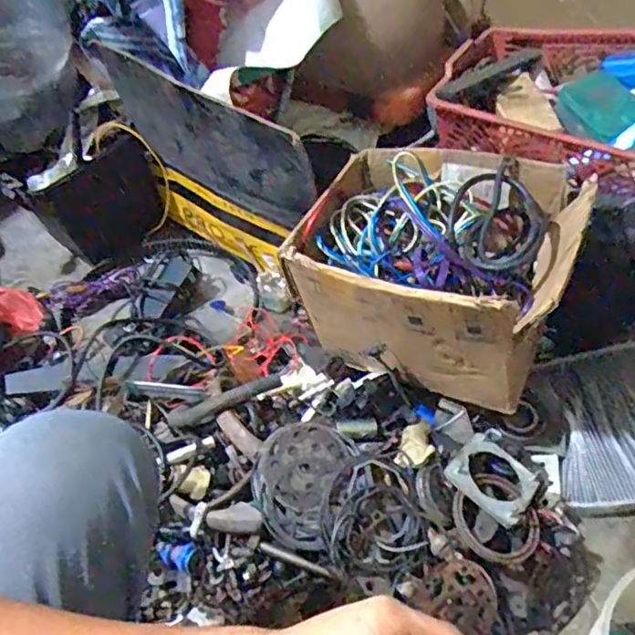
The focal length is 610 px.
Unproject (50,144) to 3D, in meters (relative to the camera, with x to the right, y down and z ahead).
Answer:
(-0.436, -0.282, 0.988)

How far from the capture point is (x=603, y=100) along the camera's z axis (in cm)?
83.0

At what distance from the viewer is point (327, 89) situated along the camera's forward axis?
2.985 ft

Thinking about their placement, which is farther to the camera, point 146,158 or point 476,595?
point 146,158

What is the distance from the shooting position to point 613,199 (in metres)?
0.72

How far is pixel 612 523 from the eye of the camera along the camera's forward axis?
2.377ft

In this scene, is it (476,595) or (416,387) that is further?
(416,387)

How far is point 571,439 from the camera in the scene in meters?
0.78

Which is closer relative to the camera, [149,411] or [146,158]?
[149,411]

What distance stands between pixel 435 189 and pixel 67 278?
2.083 feet

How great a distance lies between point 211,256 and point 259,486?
48.9 centimetres

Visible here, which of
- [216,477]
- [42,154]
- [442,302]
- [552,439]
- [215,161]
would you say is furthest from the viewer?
[42,154]

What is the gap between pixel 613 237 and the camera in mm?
730

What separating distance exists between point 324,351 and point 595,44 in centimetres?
58.3

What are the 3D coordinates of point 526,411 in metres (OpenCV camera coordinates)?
(0.281, 0.126, 0.812)

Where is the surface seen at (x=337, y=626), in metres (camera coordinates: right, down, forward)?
(0.010, 0.150, 0.293)

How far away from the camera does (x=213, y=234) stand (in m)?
1.04

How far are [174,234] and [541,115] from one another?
61.4 cm

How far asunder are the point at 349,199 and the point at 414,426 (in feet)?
0.98

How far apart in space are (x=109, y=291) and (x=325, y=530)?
56.9cm

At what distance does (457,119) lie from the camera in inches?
31.50

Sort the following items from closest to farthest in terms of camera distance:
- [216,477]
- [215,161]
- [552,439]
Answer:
[216,477]
[552,439]
[215,161]

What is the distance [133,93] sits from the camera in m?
0.97
